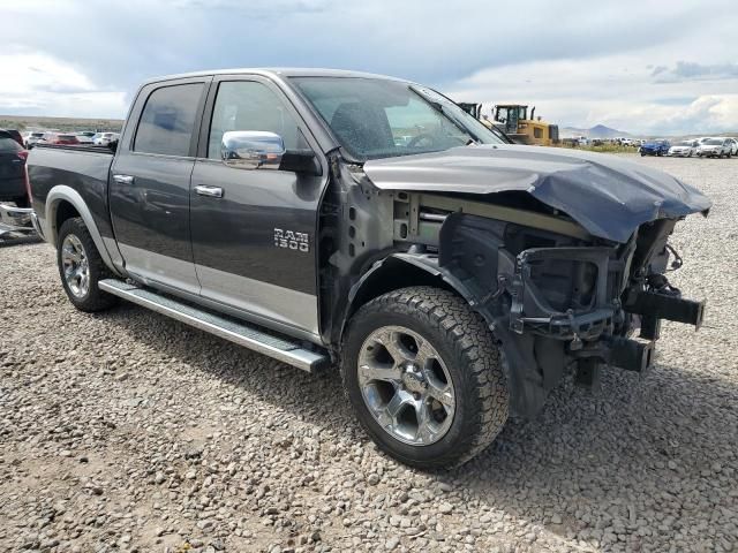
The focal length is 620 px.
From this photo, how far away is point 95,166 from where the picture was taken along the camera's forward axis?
501 centimetres

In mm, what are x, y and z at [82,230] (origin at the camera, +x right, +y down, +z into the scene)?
(-2479, -394, 5340)

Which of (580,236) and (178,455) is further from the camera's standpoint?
(178,455)

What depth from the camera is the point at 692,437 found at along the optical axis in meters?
3.43

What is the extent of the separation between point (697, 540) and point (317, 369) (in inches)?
76.2

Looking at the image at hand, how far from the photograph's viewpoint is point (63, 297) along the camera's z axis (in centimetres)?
618

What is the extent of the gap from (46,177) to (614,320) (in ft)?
16.5

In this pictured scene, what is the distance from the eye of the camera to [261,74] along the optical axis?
3.79 metres

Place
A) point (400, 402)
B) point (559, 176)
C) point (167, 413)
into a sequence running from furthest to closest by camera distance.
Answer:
1. point (167, 413)
2. point (400, 402)
3. point (559, 176)

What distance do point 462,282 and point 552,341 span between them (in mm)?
489

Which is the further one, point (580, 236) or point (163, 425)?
point (163, 425)

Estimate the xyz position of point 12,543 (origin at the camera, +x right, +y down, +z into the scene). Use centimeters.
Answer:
(-153, 114, 264)

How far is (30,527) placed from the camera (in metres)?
2.73

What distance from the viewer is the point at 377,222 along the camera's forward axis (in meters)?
3.16

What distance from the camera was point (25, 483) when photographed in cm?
306

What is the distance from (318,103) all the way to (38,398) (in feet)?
8.52

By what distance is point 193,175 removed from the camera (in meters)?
4.00

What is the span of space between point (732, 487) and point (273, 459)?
2.27m

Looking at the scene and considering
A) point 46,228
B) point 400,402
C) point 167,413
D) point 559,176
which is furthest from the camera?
point 46,228

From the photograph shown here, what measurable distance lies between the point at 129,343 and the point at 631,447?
3708 millimetres

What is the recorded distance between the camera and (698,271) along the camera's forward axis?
6.91 meters

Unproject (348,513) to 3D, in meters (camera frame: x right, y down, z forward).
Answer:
(-0.09, 1.08, 2.82)

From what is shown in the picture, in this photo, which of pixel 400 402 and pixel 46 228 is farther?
pixel 46 228
